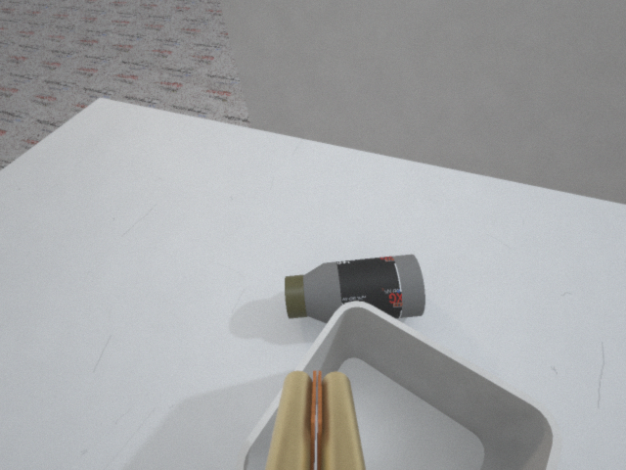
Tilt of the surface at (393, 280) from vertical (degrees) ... 74°
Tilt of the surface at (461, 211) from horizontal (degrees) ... 0°
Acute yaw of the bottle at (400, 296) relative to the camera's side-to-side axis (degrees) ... 4°
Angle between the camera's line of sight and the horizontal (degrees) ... 53°
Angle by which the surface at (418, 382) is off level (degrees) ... 90°
